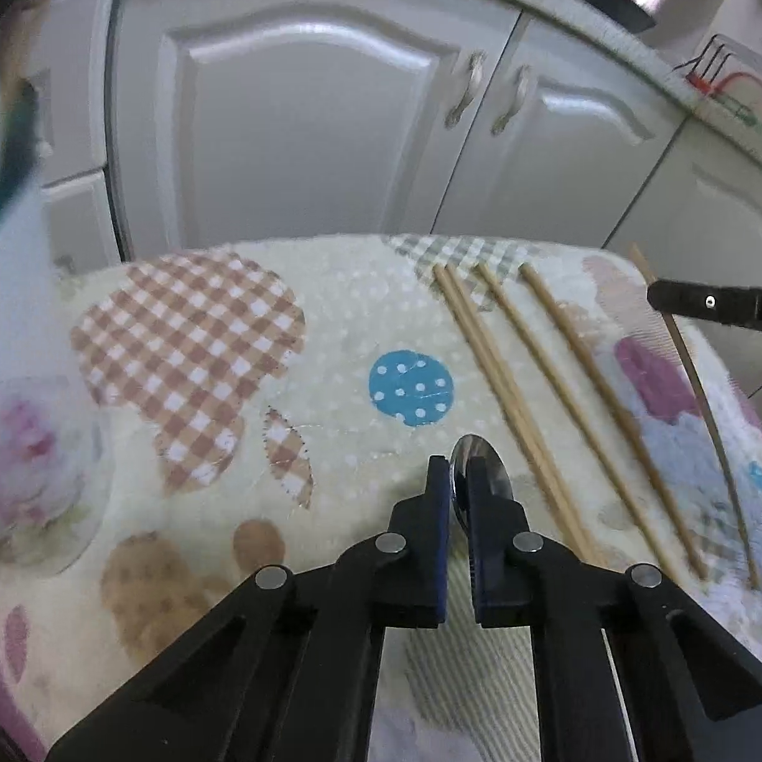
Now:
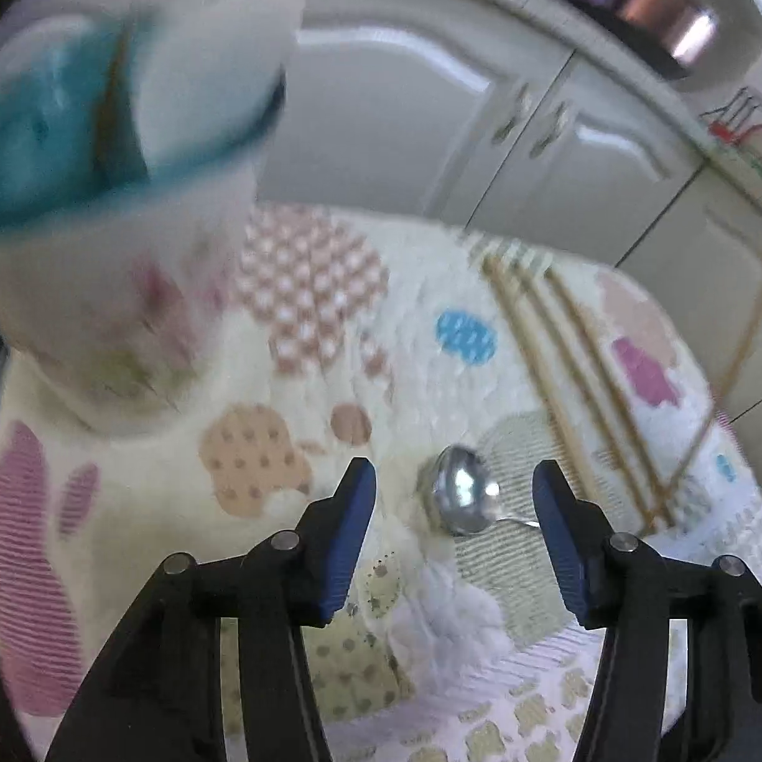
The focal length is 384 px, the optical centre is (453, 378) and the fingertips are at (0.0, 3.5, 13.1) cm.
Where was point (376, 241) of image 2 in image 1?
[290, 275]
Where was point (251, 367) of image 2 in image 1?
[139, 482]
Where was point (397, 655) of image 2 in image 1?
out of view
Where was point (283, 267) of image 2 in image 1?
[174, 337]
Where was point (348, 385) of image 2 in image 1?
[250, 493]
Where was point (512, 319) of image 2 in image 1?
[475, 347]
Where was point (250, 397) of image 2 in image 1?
[141, 523]
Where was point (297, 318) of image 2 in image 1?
[189, 405]
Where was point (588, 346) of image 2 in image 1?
[580, 361]
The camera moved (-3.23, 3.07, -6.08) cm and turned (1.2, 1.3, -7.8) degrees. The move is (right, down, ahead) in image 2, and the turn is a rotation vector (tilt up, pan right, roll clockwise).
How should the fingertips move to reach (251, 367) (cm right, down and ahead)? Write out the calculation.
Same point in image 1: (139, 482)
Lens distortion: too large to triangulate
Depth ≈ 16.4 cm
Right of the camera ≈ -9.6 cm
Down from the camera ≈ -0.5 cm
From the fingertips = (right, down, depth) - fingertips = (-9.6, -0.5, 16.4) - (0.0, 3.5, 13.1) = (-9.6, -4.0, 3.3) cm
Would closing now pinch that exact spot? no
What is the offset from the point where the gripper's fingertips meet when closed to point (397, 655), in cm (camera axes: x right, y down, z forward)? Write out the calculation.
Same point in image 1: out of view, so can't triangulate
Depth ≈ 11.9 cm
Right of the camera ≈ -2.2 cm
Down from the camera ≈ 10.8 cm
From the fingertips = (right, down, depth) - fingertips = (-2.2, 10.8, 11.9) - (0.0, 3.5, 13.1) = (-2.2, 7.3, -1.2) cm
Would closing now pinch that exact spot? no
